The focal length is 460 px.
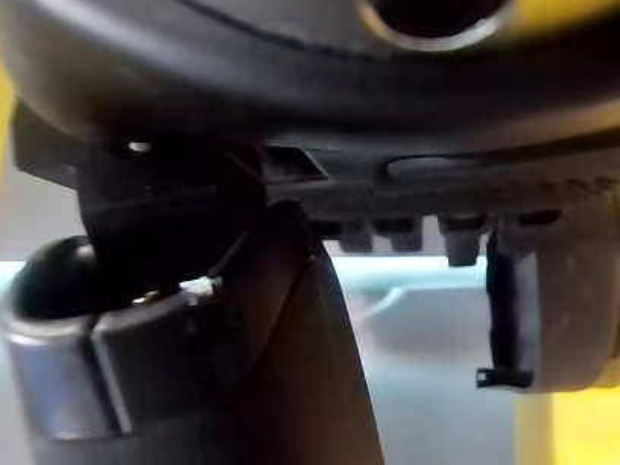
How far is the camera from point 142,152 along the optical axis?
2.80 inches

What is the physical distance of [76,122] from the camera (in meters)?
0.070

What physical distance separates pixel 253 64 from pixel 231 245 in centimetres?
2.3

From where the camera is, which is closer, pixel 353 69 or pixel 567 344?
pixel 353 69

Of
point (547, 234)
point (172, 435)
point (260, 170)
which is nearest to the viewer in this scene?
point (172, 435)

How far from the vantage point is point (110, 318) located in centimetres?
5.3

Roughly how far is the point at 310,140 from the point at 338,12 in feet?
0.050

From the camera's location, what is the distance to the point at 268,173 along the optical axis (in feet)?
0.251

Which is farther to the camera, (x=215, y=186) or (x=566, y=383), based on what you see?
(x=566, y=383)

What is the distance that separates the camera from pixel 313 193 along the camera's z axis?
0.270 ft

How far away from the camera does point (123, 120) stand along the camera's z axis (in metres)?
0.067

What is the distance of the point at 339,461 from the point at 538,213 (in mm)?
66

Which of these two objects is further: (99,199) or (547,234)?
(547,234)

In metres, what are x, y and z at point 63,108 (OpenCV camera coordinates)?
(-0.032, -0.016, 0.069)

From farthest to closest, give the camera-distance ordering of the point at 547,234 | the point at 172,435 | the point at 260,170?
the point at 547,234, the point at 260,170, the point at 172,435

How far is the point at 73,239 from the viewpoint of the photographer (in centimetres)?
7.4

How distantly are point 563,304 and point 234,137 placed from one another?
131 millimetres

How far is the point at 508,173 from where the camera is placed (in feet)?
0.224

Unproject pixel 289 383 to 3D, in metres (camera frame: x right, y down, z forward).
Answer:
(-0.003, 0.020, 0.060)

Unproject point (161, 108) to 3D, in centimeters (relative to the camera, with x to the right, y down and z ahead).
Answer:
(-1.8, -1.5, 6.3)

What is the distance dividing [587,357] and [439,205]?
0.368 ft

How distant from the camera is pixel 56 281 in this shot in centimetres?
6.6

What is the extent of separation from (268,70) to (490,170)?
0.034 m
